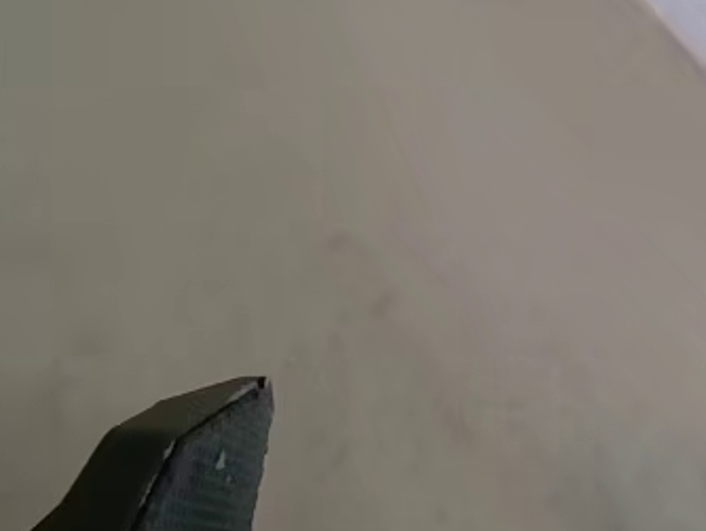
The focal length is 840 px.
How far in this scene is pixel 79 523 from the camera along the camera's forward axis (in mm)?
68

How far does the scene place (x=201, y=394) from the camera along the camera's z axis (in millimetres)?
95

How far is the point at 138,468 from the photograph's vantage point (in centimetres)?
7.4

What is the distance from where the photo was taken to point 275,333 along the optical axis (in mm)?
207

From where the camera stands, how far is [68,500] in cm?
7.1

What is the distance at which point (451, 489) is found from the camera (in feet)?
0.718

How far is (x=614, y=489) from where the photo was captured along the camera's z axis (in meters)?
0.277

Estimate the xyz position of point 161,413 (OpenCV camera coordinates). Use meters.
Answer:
(-0.019, 0.015, 0.086)

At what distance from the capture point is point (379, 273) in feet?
0.820

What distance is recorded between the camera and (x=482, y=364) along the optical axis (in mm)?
264

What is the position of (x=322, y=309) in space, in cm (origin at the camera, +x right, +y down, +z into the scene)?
(-0.7, 1.2, 22.3)

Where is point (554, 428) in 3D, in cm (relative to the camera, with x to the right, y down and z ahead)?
(6.9, 5.5, 27.4)
